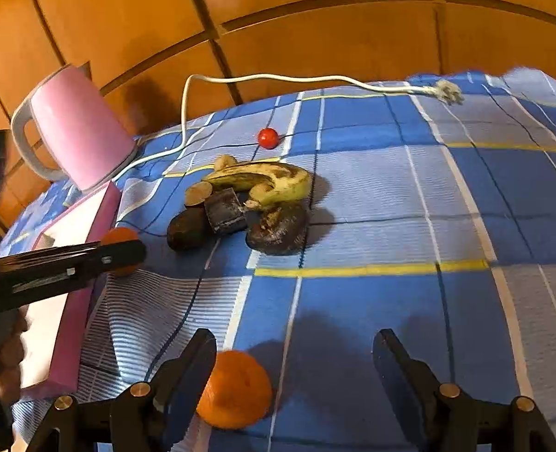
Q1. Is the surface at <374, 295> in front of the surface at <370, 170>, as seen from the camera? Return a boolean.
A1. True

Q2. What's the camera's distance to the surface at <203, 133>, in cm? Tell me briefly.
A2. About 44.1 cm from the camera.

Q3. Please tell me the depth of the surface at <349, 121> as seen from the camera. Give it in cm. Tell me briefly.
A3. It's about 33.0 cm away.

